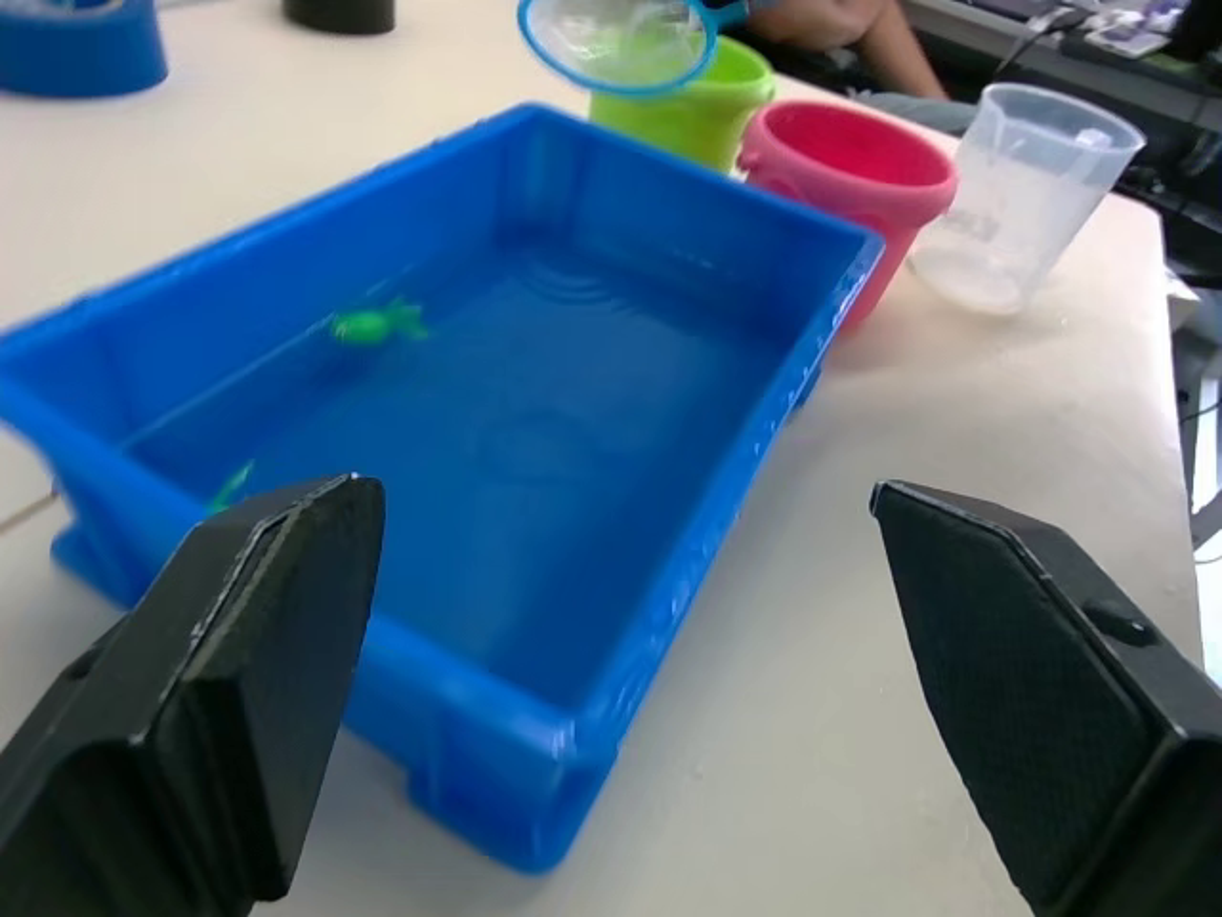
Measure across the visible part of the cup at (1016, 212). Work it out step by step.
Real size ~ 13.1 cm
Edge pixels: (970, 307), (1073, 100)
Apparent size = sqrt((1073 - 970)**2 + (307 - 100)**2) = 231 px
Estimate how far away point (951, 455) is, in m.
0.331
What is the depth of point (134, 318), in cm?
20.1
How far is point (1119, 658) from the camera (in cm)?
6.1
